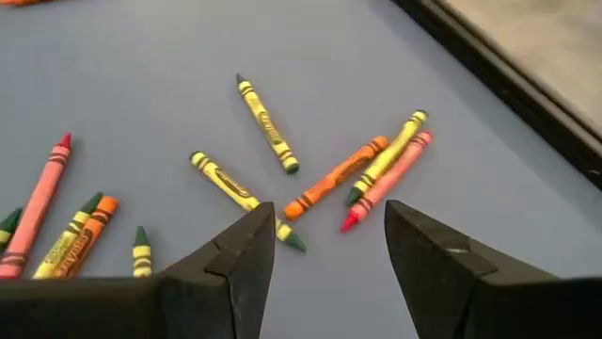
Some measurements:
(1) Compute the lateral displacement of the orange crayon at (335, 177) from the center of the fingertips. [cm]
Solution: 1.0 cm to the right.
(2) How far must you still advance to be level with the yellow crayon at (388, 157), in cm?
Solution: About 9.1 cm.
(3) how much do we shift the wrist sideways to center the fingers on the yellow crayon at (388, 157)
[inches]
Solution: 1.8 in to the right.
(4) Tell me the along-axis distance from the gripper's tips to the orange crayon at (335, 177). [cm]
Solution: About 7.9 cm.
